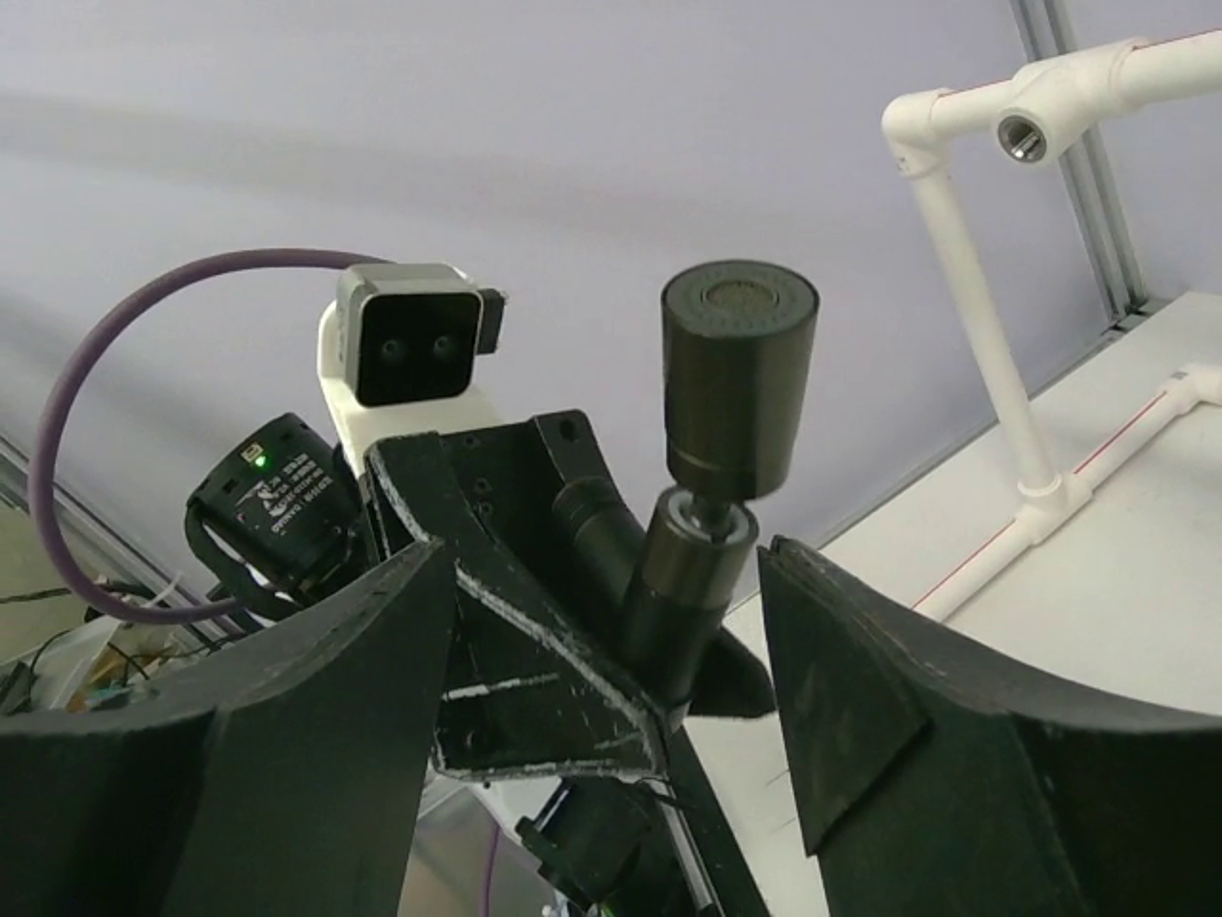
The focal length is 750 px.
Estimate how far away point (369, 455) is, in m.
0.213
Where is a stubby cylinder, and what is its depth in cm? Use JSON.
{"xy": [736, 316], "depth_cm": 12.7}
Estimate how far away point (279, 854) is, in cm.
7.3
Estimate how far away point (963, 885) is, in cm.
6.9
